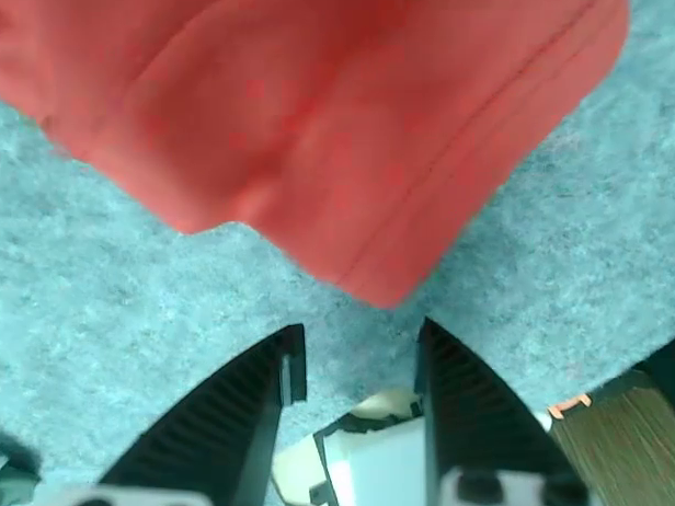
Let me know the depth of the surface at (252, 232). (in m) That's 0.152 metres.
Answer this for the image: the surface at (648, 268) closer to the camera than the surface at (0, 226)? No
is the surface at (289, 502) more distant from the lens than the surface at (87, 257) Yes
What is the distance between the camera and the surface at (109, 330)? (in m) Maybe 0.168 metres.
Is the surface at (667, 273) out past 0.4 metres from the camera? No
From the surface at (289, 502), how far is the surface at (0, 226)? (in m) I get 0.188 metres.
Next, the distance between the surface at (87, 257) and the surface at (109, 330). (in m) I'd say 0.031 metres.
